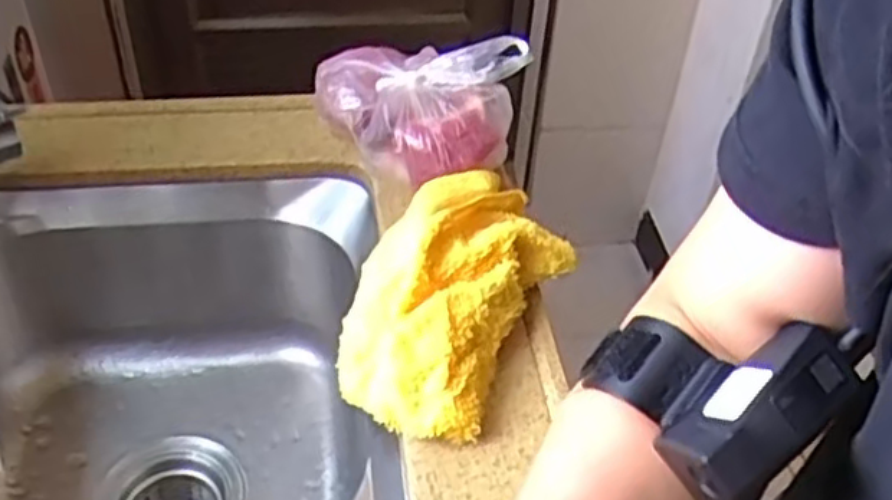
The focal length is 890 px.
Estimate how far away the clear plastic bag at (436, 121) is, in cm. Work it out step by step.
Edges: (314, 77), (532, 60)
Actual size ≈ 16.4 cm
Apparent size = √((532 − 314)² + (77 − 60)²) = 219 px
Distance = focal length × actual size / apparent size = 890 × 16.4 / 219 = 66.6 cm
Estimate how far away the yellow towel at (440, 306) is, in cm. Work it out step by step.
Edges: (516, 187), (381, 424)
Actual size ≈ 16.9 cm
Apparent size = √((516 − 381)² + (424 − 187)²) = 273 px
Distance = focal length × actual size / apparent size = 890 × 16.9 / 273 = 55.1 cm
